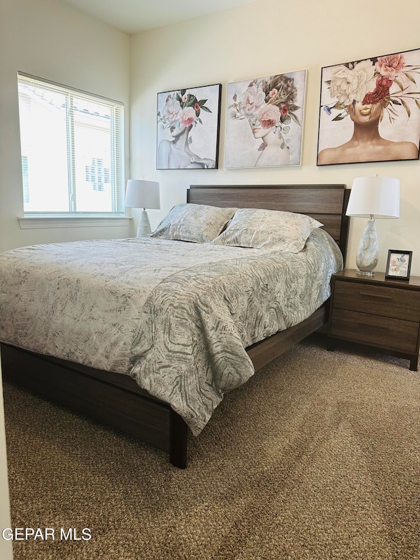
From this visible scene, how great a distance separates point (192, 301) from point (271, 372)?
117 centimetres

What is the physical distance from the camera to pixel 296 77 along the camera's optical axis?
3189 mm

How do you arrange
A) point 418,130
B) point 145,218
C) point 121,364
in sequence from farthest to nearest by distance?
point 145,218, point 418,130, point 121,364

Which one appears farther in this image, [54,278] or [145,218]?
[145,218]

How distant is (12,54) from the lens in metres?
3.10

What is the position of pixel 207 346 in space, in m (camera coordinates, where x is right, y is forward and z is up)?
(-0.01, 1.51, -0.26)

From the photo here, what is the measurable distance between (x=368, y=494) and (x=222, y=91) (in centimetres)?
338

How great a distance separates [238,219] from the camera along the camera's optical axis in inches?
121

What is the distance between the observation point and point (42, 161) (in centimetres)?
346

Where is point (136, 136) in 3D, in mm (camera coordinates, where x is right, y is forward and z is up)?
(-805, 4262, 1573)

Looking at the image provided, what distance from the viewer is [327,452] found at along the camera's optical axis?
1.63 metres

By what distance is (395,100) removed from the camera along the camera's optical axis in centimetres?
279

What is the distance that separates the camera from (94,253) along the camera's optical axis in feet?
7.28

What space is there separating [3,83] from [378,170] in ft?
9.82

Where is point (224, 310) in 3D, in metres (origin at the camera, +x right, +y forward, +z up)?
(0.06, 1.62, -0.13)

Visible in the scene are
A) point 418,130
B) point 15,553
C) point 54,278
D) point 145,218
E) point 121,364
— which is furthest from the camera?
point 145,218

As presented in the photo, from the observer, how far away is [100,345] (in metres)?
1.56

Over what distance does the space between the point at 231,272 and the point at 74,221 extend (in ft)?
7.98

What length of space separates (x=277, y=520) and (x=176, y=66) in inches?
156

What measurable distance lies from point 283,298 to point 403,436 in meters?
0.86

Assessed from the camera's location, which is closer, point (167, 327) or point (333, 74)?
point (167, 327)

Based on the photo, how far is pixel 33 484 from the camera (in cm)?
139

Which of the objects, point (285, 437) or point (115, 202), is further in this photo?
point (115, 202)
